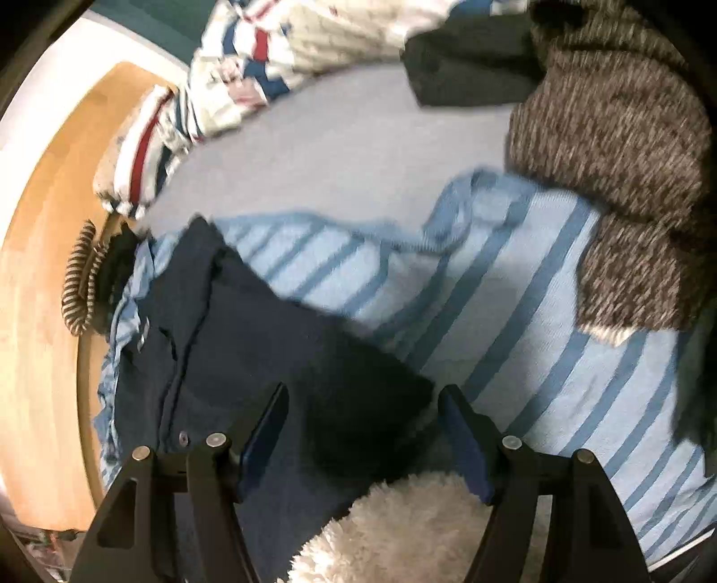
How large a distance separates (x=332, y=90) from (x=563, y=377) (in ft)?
1.36

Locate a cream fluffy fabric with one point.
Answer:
(395, 534)

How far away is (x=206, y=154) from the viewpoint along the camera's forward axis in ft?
1.45

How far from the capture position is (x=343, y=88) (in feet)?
0.92

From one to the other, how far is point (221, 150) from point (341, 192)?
0.36m

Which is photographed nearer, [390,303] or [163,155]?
[390,303]

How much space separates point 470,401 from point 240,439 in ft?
0.43

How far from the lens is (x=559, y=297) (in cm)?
13.7

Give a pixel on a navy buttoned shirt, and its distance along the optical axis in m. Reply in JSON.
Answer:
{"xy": [233, 323], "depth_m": 0.238}

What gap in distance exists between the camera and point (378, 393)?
0.538 ft

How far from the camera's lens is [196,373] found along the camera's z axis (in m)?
0.27

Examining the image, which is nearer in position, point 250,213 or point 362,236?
point 362,236

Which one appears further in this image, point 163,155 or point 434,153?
point 163,155

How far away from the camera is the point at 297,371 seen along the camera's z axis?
0.616ft

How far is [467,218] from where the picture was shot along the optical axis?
0.15m

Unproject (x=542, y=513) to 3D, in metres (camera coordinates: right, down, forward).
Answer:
(0.111, 0.123, 0.107)

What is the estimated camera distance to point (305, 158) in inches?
10.84

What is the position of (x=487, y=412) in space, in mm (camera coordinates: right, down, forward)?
(76, 60, 146)

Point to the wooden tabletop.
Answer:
[41,251]

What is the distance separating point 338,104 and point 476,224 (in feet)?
0.82

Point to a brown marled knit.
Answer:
(619, 148)
